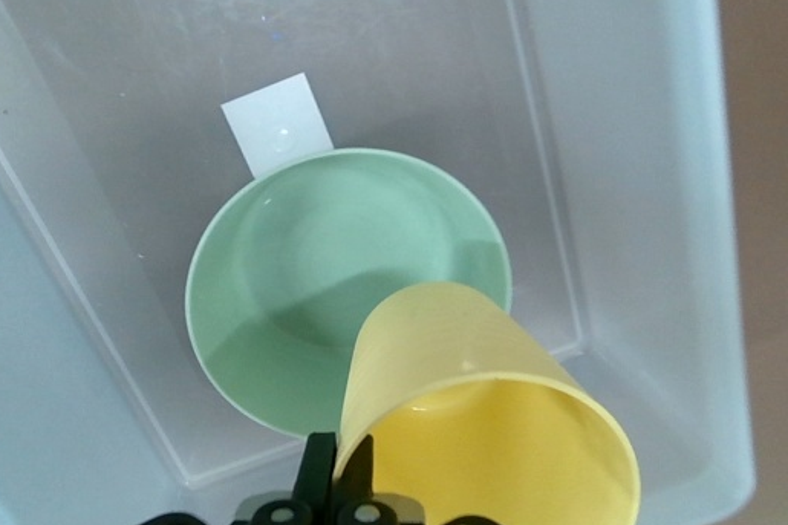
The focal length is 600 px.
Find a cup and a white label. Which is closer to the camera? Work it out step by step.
Cup: at (494, 436), depth: about 20.8 cm
White label: at (277, 124), depth: about 23.7 cm
Compare the depths: 20.8 < 23.7
Answer: cup
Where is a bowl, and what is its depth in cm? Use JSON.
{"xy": [311, 285], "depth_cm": 26.4}
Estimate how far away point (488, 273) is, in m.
0.231
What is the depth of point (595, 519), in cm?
15.8
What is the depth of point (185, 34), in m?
0.221
